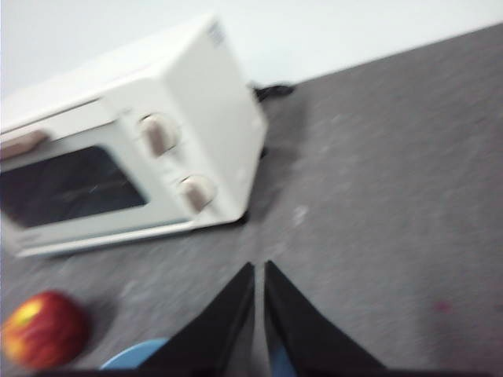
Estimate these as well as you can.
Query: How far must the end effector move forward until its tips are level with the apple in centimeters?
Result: Approx. 15.7 centimetres.
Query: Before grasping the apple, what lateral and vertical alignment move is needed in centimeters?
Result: About 19.9 centimetres to the left and 17.4 centimetres down.
